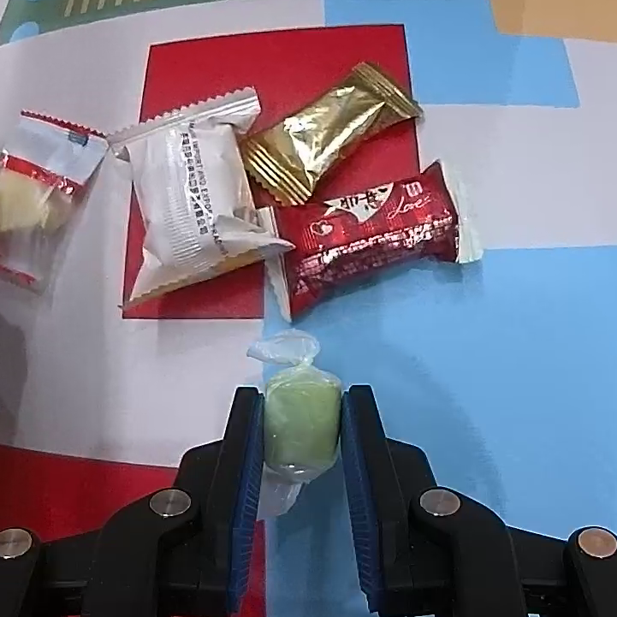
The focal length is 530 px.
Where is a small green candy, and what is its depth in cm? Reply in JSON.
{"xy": [299, 426], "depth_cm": 11.0}
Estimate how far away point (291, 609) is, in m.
0.136
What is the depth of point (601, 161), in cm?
15.6
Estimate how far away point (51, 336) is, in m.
0.164
